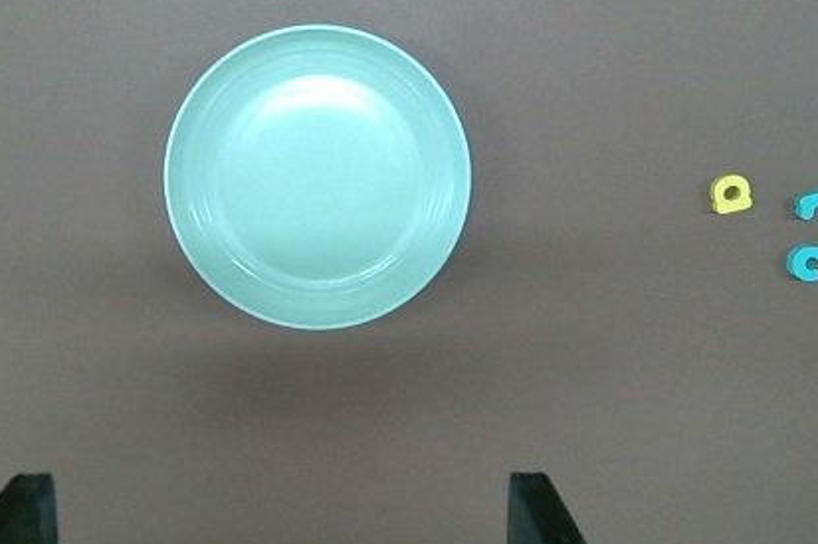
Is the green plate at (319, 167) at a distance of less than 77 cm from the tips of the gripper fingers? Yes.
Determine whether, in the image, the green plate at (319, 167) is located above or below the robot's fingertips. Above.
